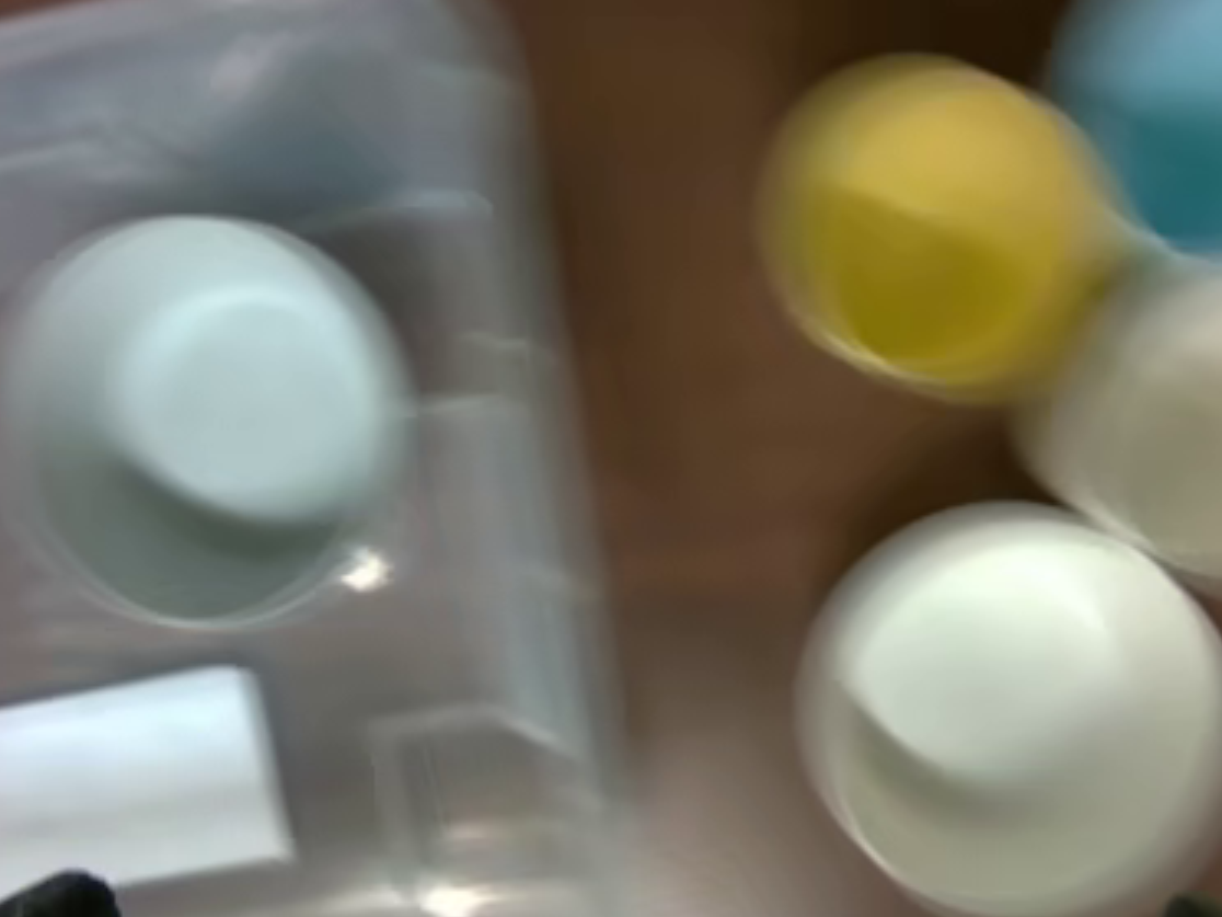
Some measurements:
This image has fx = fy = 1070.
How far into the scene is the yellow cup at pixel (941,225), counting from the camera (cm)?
27.8
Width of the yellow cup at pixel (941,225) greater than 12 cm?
nope
